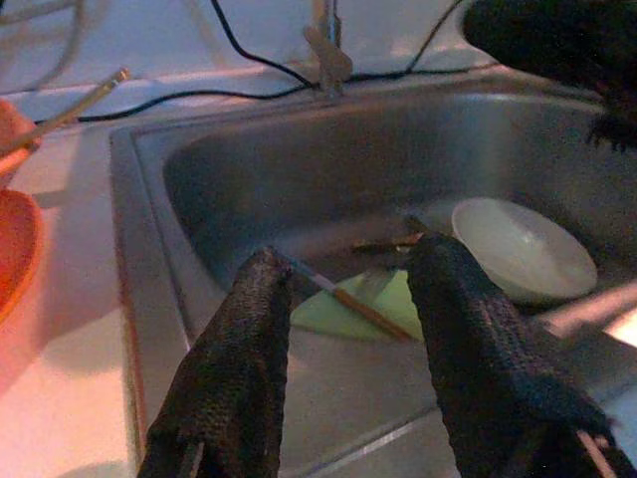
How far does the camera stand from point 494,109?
0.525m

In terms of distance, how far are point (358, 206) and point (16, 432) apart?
17.61 inches

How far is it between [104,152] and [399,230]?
37.1 cm

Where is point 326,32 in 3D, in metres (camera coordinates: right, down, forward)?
(0.005, -0.242, 0.474)

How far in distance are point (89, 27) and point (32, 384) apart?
0.392 meters

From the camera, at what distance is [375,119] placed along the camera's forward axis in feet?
1.635

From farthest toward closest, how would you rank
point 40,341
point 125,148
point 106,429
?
point 125,148 > point 40,341 > point 106,429

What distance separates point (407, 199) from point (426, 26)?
0.256 metres

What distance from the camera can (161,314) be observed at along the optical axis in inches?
6.91

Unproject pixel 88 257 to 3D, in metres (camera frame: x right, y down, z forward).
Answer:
(-0.129, 0.011, 0.221)

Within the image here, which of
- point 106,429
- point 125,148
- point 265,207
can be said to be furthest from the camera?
point 265,207

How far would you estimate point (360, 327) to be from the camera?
414 mm

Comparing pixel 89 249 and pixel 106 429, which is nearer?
pixel 106 429

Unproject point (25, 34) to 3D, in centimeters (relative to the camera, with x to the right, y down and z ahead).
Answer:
(-28.5, -19.5, 38.5)

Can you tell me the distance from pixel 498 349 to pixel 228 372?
0.042 meters

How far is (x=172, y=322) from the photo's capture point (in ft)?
0.562

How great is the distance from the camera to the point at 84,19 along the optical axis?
1.314ft

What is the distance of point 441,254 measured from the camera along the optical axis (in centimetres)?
8.7

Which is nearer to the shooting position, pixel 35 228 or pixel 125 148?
pixel 35 228

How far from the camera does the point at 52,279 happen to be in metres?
0.203

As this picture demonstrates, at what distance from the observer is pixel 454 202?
1.869ft

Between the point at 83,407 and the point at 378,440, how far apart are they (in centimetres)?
10.4

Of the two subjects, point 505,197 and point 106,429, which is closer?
point 106,429
